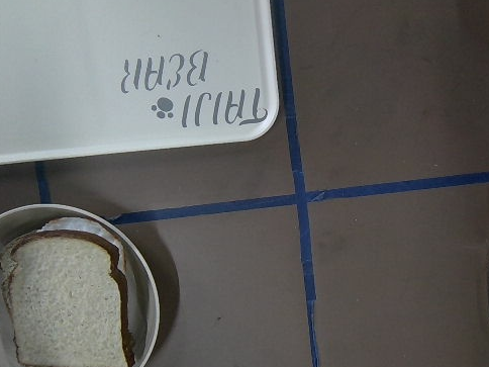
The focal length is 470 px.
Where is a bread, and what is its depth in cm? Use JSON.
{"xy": [65, 281], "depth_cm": 41.6}
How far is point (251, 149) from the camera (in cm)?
44.3
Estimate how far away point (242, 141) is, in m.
0.429
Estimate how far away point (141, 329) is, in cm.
46.1
